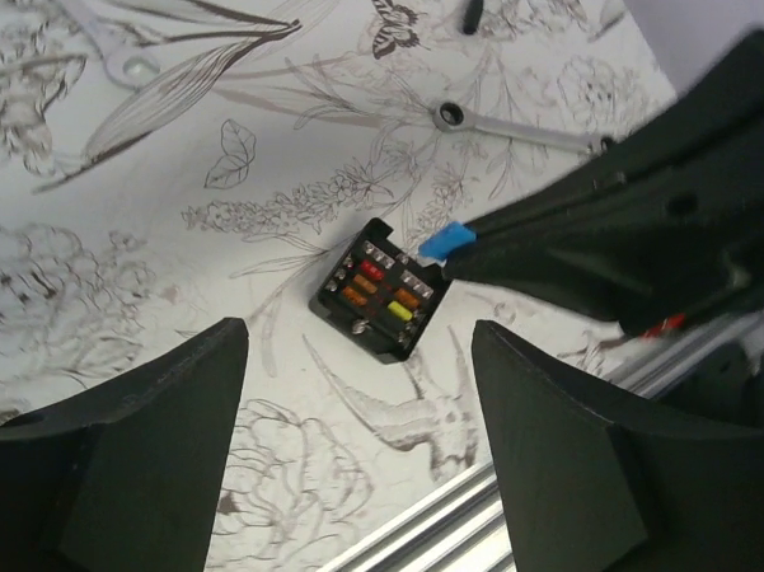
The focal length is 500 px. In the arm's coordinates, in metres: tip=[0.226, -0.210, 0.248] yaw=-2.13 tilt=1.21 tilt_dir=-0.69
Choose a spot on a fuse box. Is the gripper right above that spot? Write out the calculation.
Fuse box: at (376, 290)
Where the gripper would land: (255, 387)
Offset right in the image ≈ 0.087 m
Offset up in the image ≈ 0.074 m
Image right, in the arm's axes = (cos(yaw), sin(yaw)) = (cos(-2.13), sin(-2.13)) = (-0.531, -0.848)
Image up, in the arm's axes = (-sin(yaw), cos(yaw)) = (0.848, -0.531)
Move = offset right × image right + offset up × image up = 0.087 × (-0.531, -0.848) + 0.074 × (0.848, -0.531) = (0.017, -0.113) m
Target = tip + move = (0.226, -0.210) + (0.017, -0.113) = (0.243, -0.323) m
Length of the move = √(0.017² + (-0.113)²) = 0.114 m
Lined up (within 0.02 m)? 0.114 ≥ 0.02, so no
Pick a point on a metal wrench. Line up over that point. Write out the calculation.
Metal wrench: at (516, 129)
Where the gripper would land: (255, 387)
Offset right in the image ≈ 0.252 m
Offset up in the image ≈ 0.267 m
Image right, in the arm's axes = (cos(yaw), sin(yaw)) = (cos(-2.13), sin(-2.13)) = (-0.531, -0.848)
Image up, in the arm's axes = (-sin(yaw), cos(yaw)) = (0.848, -0.531)
Move = offset right × image right + offset up × image up = 0.252 × (-0.531, -0.848) + 0.267 × (0.848, -0.531) = (0.093, -0.355) m
Target = tip + move = (0.226, -0.210) + (0.093, -0.355) = (0.319, -0.565) m
Length of the move = √(0.093² + (-0.355)²) = 0.367 m
Already lined up (within 0.02 m)? 0.367 ≥ 0.02, so no
